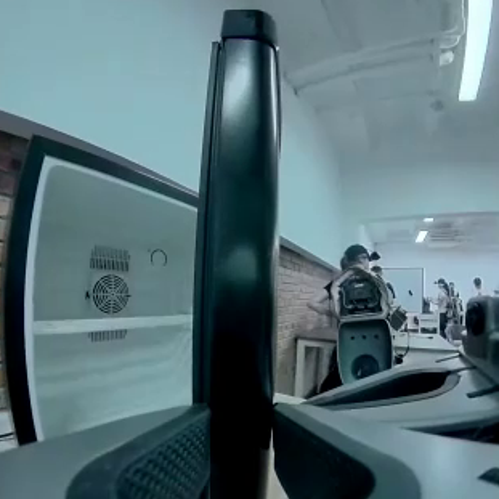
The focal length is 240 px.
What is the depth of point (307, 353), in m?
2.025
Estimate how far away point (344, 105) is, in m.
2.057
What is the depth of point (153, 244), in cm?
56.1
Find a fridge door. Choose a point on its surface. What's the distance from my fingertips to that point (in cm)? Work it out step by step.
Where the fingertips would meet: pixel (256, 395), depth ≈ 11.0 cm
Fridge door: pixel (246, 239), depth ≈ 10.2 cm
Forward = object depth - fingertip depth = 10.2 - 11.0 = -0.8 cm
Right of the fingertips ≈ -0.5 cm
Down from the fingertips ≈ -7.2 cm
Total distance = √(forward² + right² + down²) = √((-0.8)² + (-0.5)² + (-7.2)²) = 7.3 cm
